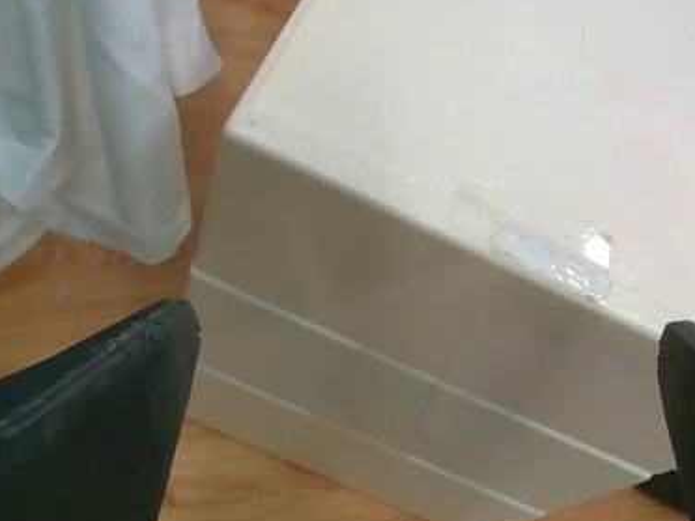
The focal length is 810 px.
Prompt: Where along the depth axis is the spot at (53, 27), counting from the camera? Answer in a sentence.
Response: It's roughly 21.4 centimetres from the lens.

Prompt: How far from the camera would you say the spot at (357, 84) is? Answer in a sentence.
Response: It's 20.7 centimetres away.

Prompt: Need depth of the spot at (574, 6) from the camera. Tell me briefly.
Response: 24.4 centimetres, roughly.

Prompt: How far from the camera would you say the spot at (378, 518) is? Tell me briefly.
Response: Roughly 40.2 centimetres from the viewpoint.

